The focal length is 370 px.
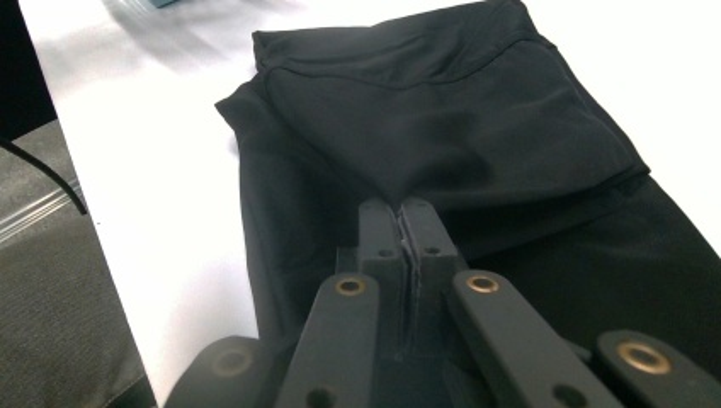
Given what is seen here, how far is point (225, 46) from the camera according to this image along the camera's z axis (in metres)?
0.298

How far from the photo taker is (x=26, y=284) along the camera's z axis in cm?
31.0

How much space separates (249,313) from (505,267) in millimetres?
110

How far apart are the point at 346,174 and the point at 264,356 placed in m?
0.128

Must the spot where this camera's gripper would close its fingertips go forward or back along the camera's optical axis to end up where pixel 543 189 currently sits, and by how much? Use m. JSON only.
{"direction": "forward", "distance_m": 0.048}

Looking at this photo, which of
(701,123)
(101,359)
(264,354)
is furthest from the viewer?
(101,359)

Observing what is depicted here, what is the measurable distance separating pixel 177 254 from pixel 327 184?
0.083 m

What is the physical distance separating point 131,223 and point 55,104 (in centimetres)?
15.8

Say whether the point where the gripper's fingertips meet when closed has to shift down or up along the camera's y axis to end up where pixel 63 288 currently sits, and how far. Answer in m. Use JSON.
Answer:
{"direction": "down", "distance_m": 0.066}

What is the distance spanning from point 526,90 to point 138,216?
22.4 centimetres

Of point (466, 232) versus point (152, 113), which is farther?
point (152, 113)

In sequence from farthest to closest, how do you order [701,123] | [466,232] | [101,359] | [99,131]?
[101,359] → [99,131] → [701,123] → [466,232]

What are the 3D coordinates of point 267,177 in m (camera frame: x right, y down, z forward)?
(-0.045, -0.013, 0.183)

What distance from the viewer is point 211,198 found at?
204 millimetres

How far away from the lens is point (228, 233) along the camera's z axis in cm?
18.8

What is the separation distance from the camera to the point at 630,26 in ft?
0.809

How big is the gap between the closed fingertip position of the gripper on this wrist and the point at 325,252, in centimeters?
5.2

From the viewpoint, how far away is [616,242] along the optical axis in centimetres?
14.6

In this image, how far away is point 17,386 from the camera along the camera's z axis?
0.287 metres

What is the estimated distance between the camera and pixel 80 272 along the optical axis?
0.324m

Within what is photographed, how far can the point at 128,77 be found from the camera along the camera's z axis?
0.950 ft

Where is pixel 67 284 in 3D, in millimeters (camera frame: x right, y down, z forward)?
(-253, 70, 317)

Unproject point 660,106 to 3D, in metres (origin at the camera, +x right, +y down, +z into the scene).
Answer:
(0.165, -0.053, 0.201)

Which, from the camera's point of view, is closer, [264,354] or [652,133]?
[264,354]

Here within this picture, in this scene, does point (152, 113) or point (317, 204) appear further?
point (152, 113)

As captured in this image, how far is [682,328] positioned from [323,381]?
0.123 m

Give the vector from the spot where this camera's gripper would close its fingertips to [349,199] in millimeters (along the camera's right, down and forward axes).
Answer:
(-14, -8, 60)
